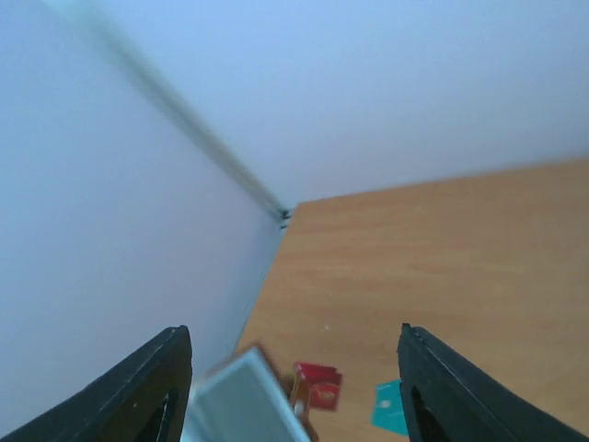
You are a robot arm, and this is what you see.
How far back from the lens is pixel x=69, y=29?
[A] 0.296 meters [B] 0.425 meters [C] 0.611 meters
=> C
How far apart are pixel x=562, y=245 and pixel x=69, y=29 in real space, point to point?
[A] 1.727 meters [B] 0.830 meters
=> B
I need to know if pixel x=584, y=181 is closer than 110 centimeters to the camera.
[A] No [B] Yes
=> B
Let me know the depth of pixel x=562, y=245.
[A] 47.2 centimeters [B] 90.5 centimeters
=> A
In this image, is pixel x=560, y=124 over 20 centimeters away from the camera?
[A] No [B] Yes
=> B
